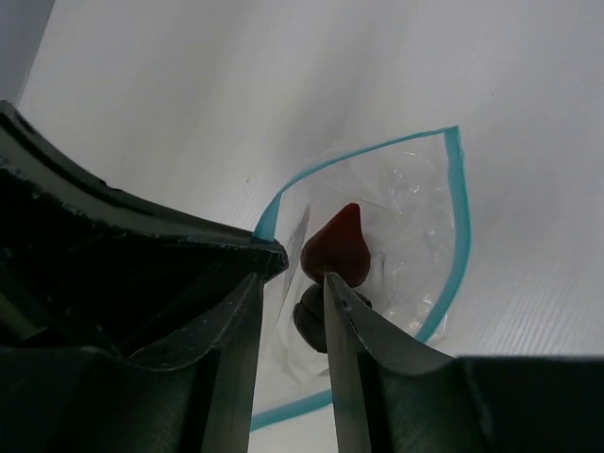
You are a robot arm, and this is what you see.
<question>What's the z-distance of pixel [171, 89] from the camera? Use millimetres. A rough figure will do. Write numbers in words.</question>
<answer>Three hundred ninety-five millimetres</answer>
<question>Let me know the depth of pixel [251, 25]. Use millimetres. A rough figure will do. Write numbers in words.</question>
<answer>Three hundred sixty-seven millimetres</answer>
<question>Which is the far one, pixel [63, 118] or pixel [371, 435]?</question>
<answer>Pixel [63, 118]</answer>
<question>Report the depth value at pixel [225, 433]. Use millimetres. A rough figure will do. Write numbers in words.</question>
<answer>Seventy-three millimetres</answer>
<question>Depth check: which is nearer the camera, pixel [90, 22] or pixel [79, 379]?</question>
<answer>Pixel [79, 379]</answer>
